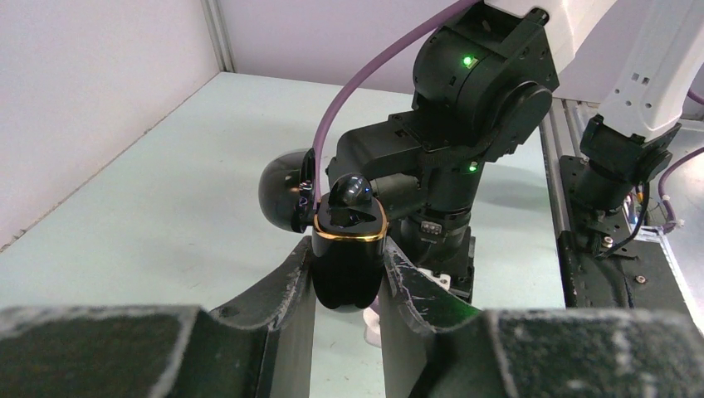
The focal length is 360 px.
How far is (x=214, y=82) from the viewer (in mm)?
808

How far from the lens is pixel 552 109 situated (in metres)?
0.702

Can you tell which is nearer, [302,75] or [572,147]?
[572,147]

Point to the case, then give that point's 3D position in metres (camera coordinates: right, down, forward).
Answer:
(349, 269), at (-0.002, 0.021, 0.106)

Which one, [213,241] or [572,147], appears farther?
[572,147]

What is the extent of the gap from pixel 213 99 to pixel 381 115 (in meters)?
0.361

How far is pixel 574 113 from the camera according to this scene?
694 mm

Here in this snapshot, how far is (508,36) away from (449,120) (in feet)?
0.201

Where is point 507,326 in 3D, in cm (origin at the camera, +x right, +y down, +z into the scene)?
(1.4, 1.2, 3.3)

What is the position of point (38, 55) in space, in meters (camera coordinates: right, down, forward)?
(-0.432, -0.196, 0.484)

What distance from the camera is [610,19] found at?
621mm

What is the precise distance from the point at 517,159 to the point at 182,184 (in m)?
0.549

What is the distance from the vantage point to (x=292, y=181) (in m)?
0.102

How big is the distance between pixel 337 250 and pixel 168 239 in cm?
45.7

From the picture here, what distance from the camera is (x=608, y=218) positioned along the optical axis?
48.4 cm

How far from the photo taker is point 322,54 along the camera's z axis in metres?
0.804

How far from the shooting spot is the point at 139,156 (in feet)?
2.025

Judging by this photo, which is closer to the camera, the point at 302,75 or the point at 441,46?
the point at 441,46
